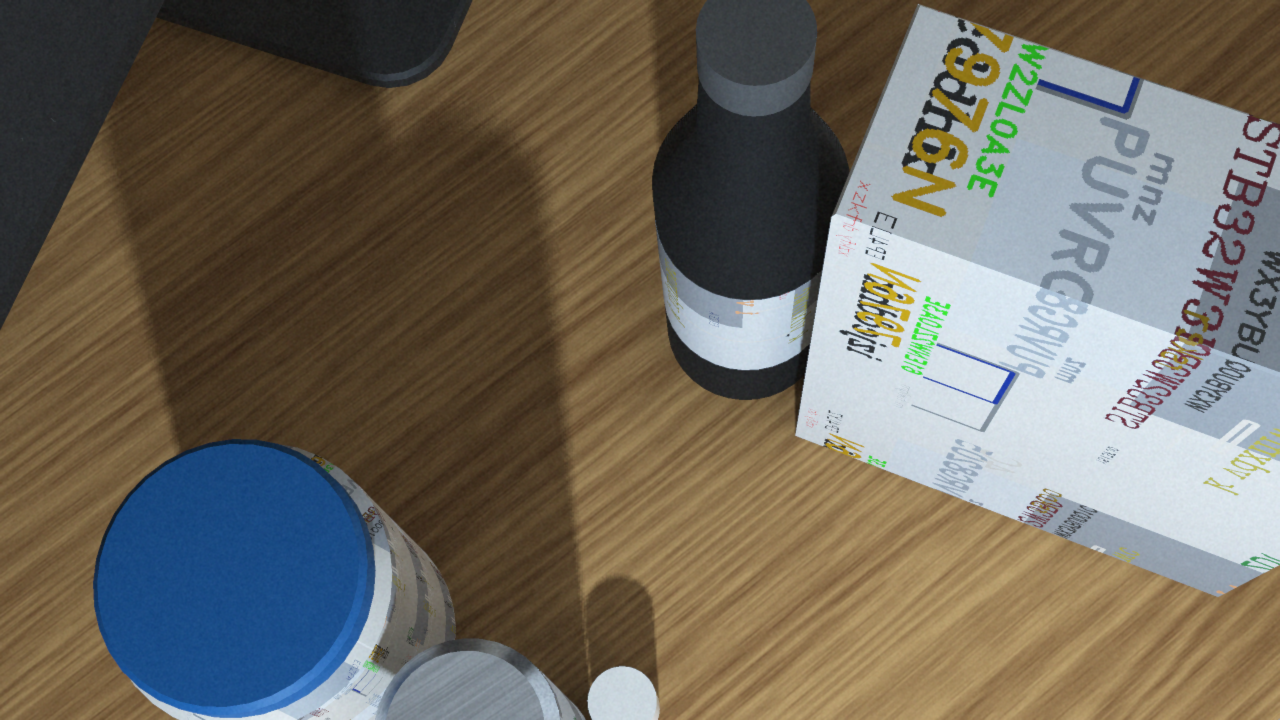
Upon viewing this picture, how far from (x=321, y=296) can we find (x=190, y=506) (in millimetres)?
182

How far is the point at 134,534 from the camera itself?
18.06 inches

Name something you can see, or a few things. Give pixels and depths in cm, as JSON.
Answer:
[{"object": "jar", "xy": [263, 588], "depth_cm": 45.2}]

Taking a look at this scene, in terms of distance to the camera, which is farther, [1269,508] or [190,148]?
[190,148]

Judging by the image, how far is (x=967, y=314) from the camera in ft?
1.38

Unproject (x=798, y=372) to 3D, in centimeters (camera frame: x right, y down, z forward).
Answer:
(5.9, 0.5, 59.8)

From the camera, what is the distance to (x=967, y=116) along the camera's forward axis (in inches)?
15.80

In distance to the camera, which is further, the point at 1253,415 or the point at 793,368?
the point at 793,368

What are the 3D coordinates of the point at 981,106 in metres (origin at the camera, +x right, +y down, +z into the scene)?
(0.085, -0.063, 0.402)

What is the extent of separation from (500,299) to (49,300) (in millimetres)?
179

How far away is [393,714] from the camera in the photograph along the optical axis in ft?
1.47

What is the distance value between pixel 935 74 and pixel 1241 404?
0.11m

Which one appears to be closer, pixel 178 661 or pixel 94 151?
pixel 178 661

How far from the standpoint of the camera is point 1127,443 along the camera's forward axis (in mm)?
464

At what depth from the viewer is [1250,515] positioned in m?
0.48

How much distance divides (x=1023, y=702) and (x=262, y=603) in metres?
0.28

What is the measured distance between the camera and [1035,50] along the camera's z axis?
0.41 meters

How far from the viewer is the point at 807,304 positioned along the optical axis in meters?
0.52
